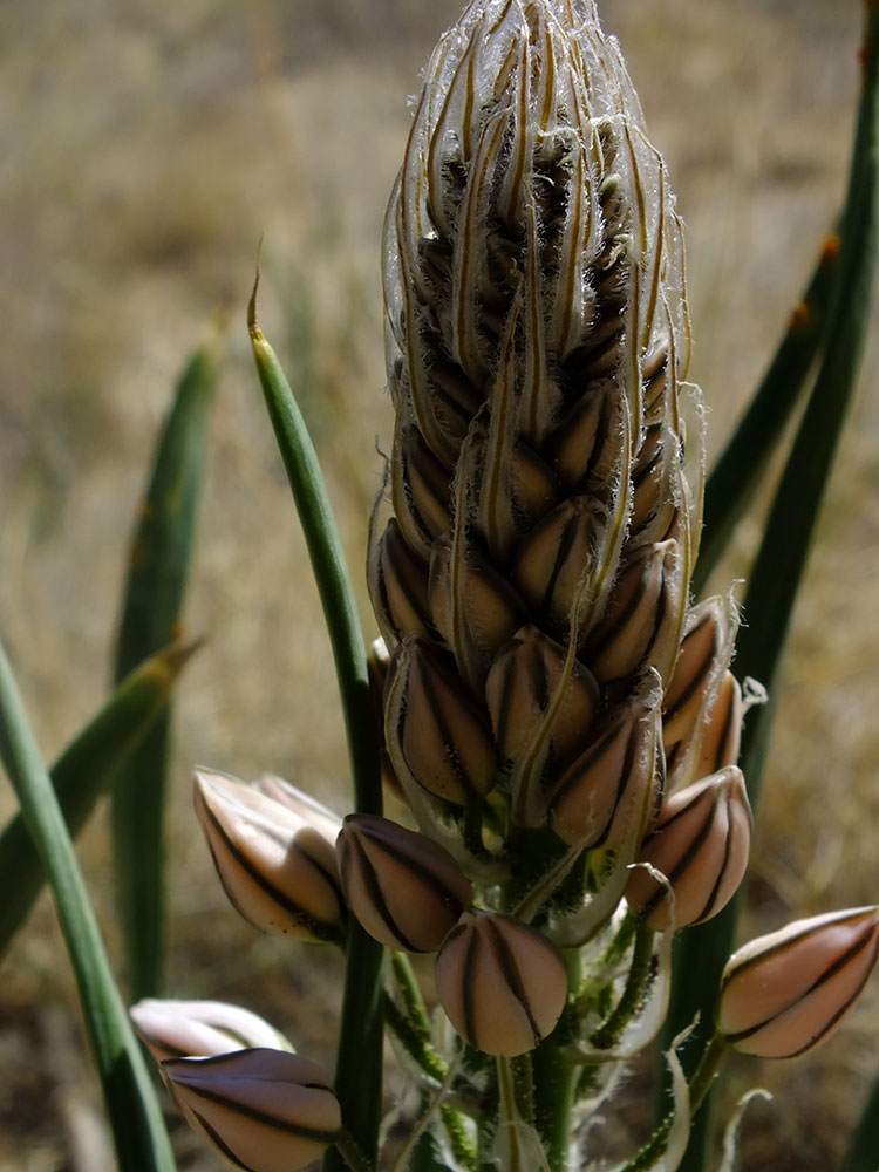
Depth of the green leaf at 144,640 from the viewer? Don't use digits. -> Twenty centimetres.
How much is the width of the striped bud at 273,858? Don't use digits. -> One centimetre.
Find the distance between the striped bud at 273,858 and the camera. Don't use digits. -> Thirteen centimetres.
